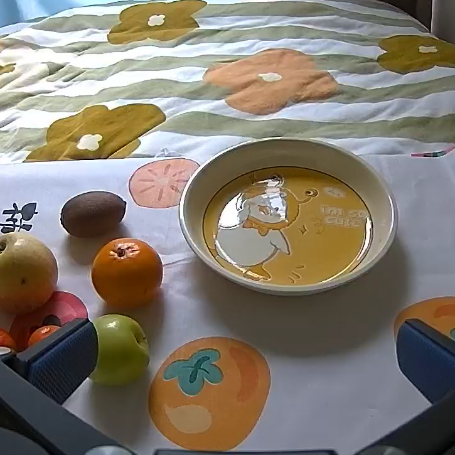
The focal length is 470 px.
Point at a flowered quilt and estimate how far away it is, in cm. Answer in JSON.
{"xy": [182, 76], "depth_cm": 103.3}
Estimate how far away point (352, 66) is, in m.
1.05
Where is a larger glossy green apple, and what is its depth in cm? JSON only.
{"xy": [123, 351], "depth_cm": 32.2}
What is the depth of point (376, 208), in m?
0.45
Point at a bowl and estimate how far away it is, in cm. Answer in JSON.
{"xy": [280, 215], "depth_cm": 46.1}
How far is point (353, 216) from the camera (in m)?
0.45
